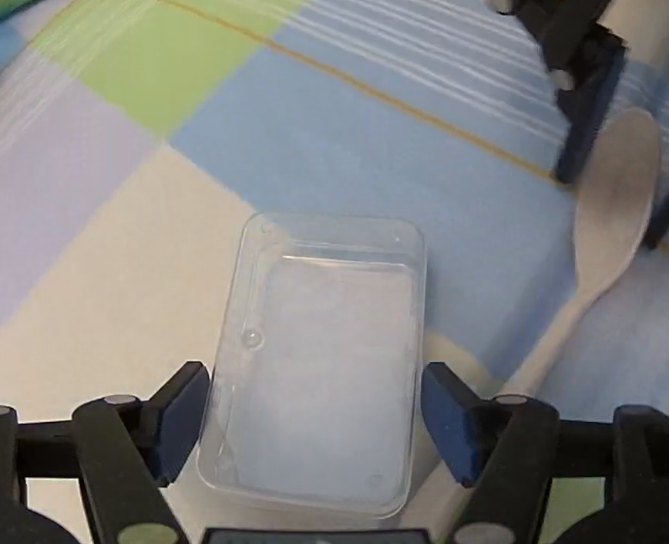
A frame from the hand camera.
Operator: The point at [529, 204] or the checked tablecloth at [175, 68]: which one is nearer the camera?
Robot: the point at [529, 204]
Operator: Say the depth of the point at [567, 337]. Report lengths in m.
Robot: 0.172 m
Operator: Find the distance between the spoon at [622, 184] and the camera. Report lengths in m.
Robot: 0.169 m
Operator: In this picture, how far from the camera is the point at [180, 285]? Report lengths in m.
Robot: 0.215 m
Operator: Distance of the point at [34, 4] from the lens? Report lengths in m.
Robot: 0.357 m
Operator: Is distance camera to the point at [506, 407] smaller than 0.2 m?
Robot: yep
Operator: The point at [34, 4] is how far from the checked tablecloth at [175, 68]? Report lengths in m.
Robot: 0.192 m
